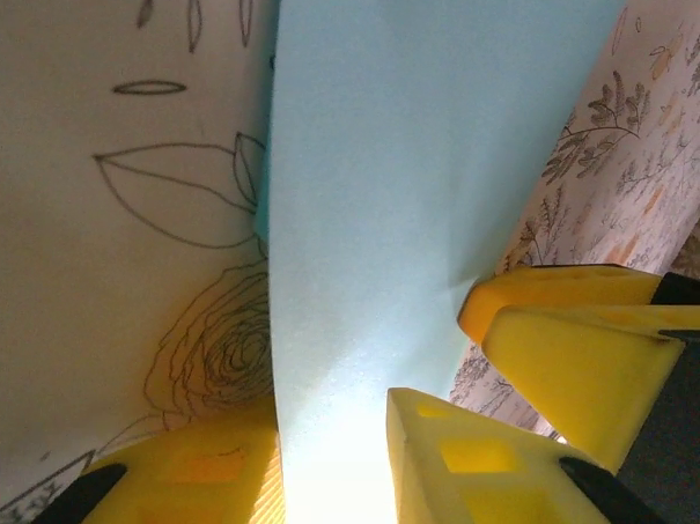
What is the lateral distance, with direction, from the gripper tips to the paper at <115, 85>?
Around 2.5 centimeters left.
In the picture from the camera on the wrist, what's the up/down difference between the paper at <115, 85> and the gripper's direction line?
Looks like 6.7 centimeters up.
